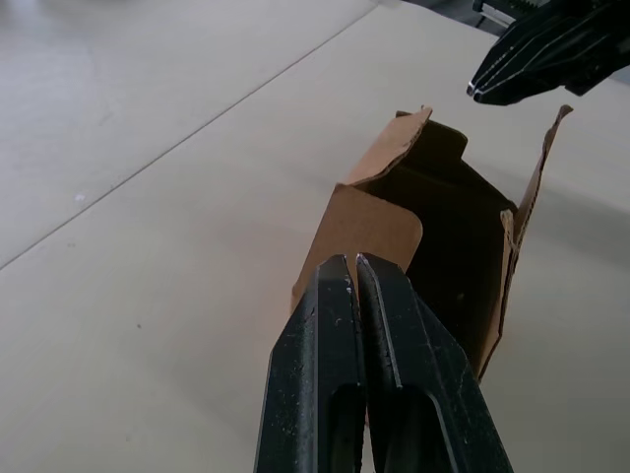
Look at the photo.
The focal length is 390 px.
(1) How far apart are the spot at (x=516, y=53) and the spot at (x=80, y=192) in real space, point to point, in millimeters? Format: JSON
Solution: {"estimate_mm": 246}
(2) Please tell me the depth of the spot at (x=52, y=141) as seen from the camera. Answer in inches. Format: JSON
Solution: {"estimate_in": 10.4}
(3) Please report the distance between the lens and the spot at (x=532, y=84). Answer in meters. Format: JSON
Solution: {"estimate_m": 0.157}
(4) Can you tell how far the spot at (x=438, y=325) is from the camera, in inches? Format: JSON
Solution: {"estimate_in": 2.6}
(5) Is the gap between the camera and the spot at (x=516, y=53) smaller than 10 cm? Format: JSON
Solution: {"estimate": false}
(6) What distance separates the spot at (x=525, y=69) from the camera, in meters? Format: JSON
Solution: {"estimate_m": 0.153}
